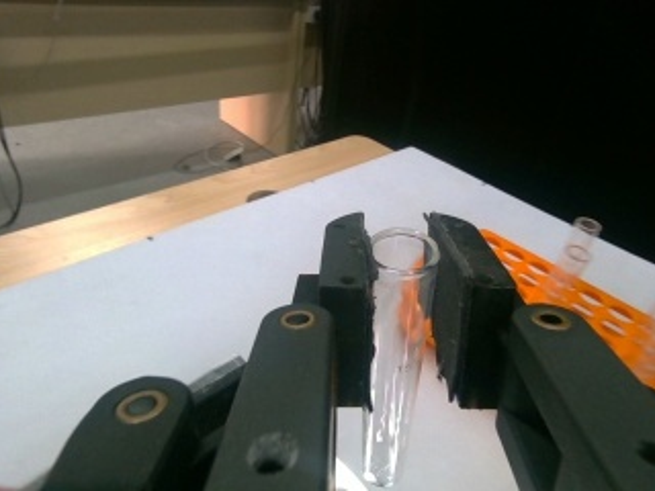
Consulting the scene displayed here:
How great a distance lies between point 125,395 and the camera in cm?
6.3

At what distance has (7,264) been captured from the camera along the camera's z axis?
0.390 metres

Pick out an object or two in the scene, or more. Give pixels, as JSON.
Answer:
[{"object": "clear test tube", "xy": [394, 346]}]

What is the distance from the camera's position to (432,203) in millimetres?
520

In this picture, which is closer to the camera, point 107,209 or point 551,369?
point 551,369

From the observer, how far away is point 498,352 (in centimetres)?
7.9

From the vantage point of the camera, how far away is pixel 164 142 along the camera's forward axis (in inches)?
78.83

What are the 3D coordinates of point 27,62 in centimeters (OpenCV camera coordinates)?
(-82.3, -50.5, 125.2)

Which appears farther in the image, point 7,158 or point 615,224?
point 7,158

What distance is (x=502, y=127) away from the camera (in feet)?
3.804

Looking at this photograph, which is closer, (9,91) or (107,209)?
(107,209)

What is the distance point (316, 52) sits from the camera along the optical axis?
173.9cm

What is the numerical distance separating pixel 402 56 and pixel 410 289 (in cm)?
140.4

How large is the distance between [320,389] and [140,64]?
5.358 ft

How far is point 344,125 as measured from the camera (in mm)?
1491

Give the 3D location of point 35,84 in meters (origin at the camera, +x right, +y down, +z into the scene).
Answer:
(-0.827, -0.458, 1.292)

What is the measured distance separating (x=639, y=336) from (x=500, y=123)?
974 mm

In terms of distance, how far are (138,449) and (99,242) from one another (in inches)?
16.61
